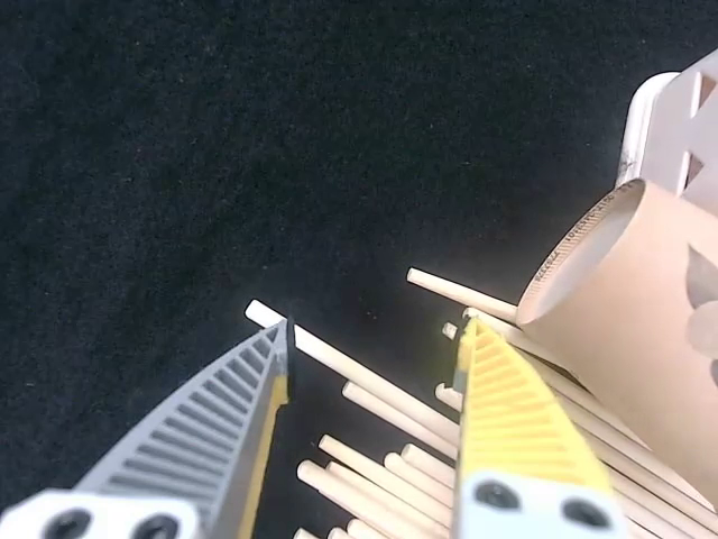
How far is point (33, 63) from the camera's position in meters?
0.163

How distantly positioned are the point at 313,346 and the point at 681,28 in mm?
183

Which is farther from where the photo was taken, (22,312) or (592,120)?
(592,120)

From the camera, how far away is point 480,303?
0.169 metres

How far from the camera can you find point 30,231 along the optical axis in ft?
0.516

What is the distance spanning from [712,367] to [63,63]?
200 mm

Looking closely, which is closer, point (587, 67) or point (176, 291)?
point (176, 291)

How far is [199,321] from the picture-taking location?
0.160 meters

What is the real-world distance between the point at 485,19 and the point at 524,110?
36 millimetres

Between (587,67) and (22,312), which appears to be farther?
(587,67)

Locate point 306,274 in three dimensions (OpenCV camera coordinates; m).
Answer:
(-0.013, 0.004, 0.166)

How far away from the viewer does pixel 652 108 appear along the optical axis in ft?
0.595

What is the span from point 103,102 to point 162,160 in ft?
0.085

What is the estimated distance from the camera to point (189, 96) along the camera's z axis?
16.8cm

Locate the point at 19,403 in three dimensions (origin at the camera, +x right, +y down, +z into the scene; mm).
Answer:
(-97, 42, 152)

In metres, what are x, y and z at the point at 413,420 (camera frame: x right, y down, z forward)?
(0.022, 0.051, 0.164)

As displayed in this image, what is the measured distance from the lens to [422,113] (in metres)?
0.178

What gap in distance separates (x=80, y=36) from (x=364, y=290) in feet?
0.404

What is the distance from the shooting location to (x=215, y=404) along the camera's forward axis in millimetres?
98

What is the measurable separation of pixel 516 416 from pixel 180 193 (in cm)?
12.1

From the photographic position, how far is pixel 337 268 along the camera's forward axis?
0.168m
